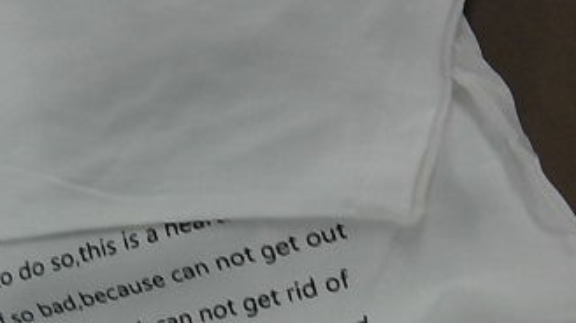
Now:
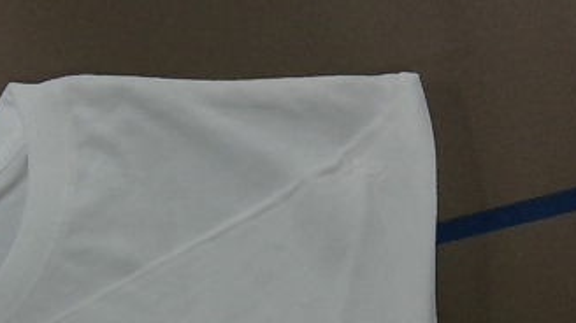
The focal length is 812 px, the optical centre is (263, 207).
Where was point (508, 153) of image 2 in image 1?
out of view
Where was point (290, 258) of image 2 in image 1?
out of view
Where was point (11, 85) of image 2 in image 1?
out of view
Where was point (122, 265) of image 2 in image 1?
out of view
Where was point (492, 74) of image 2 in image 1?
out of view
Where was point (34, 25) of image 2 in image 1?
out of view
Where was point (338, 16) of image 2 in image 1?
out of view
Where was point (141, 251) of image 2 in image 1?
out of view
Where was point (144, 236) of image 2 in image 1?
out of view
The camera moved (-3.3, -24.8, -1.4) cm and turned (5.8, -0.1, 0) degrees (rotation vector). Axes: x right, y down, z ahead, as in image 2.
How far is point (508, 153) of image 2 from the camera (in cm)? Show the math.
In image 1: out of view, so can't triangulate
Depth ≈ 36.6 cm
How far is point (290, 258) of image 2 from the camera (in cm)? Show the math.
In image 1: out of view, so can't triangulate
Depth ≈ 38.4 cm
